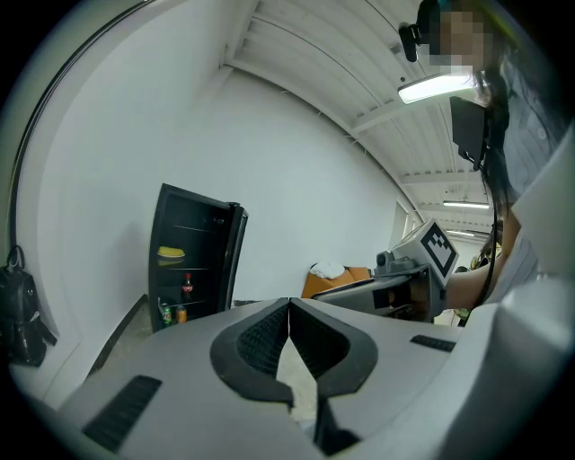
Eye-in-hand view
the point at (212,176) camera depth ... 1.14 m.
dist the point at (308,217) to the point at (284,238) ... 0.41 m.
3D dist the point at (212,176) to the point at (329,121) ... 1.87 m.
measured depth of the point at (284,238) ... 1.55 m.
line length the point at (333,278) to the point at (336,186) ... 1.26 m.
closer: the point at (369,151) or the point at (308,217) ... The point at (308,217).
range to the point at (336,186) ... 1.84 m.
